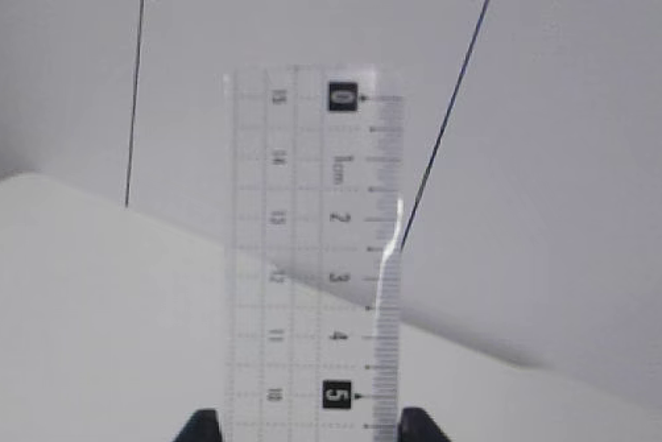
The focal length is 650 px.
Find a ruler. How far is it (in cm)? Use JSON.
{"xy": [313, 257], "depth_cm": 11.1}
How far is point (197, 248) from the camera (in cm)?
88.1
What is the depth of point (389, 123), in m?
0.107
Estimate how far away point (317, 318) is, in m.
0.110
